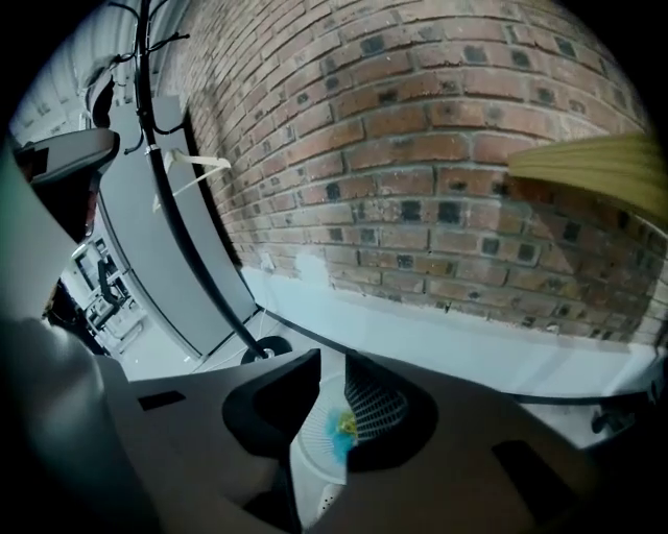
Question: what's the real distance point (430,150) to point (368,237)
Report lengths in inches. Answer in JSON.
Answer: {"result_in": 9.0}

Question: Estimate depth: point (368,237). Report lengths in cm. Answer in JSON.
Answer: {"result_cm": 38.2}

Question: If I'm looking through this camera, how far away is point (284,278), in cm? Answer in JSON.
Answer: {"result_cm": 71.8}

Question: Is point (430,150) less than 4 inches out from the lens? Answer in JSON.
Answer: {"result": false}

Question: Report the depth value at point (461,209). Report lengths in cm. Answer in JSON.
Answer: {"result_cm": 23.6}

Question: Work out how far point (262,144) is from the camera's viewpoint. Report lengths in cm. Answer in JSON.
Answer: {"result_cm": 38.2}

